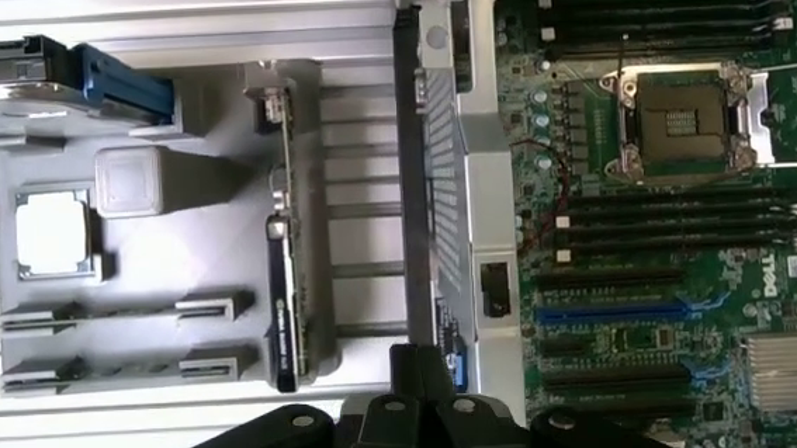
Along the camera's viewing axis, the board at pixel [672, 271] is 34.7 centimeters out.
The true width of the CPU socket at pixel [690, 128] is 8.8 centimeters.
Measured in 3D, the distance from the board at pixel [672, 271] to the CPU socket at pixel [690, 128] is 9.2 centimeters.
